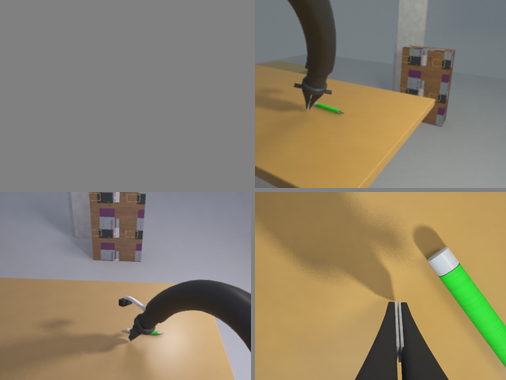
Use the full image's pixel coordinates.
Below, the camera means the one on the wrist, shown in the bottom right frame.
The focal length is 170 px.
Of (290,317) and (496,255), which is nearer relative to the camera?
(496,255)

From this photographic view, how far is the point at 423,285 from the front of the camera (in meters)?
0.126

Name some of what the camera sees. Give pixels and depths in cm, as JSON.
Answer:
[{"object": "marker", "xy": [470, 300], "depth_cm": 10.4}]

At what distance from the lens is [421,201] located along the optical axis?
0.111m

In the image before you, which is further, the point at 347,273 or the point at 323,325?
the point at 323,325

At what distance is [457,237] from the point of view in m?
0.110

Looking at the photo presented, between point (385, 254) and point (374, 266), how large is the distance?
13 millimetres

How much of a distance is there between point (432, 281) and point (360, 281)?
0.186 feet

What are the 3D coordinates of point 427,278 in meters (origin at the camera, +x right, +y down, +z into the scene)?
(0.033, -0.006, 0.123)

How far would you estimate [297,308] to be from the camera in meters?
0.172

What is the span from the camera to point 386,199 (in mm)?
117

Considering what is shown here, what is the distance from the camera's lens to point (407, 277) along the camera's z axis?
12.8 cm

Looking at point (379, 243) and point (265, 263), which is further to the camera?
point (265, 263)

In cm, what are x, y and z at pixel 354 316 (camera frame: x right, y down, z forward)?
(-2.3, 2.8, 15.3)

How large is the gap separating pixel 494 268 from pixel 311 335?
0.170 meters

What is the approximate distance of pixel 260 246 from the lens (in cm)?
16.4

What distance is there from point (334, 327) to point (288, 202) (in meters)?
0.116

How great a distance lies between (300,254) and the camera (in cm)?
15.2
